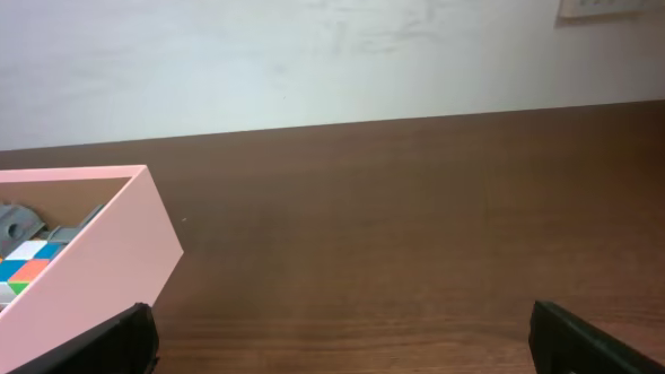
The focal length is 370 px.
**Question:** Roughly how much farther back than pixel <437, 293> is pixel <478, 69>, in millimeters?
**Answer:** 265

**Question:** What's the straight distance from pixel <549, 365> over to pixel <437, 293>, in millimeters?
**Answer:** 227

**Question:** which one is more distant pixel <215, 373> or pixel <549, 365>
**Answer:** pixel <215, 373>

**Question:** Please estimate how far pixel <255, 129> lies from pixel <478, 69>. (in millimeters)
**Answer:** 371

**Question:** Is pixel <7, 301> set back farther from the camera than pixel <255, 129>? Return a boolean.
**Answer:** false

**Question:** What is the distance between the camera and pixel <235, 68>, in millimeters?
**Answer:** 570

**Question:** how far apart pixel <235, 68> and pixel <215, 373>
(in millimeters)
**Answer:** 449

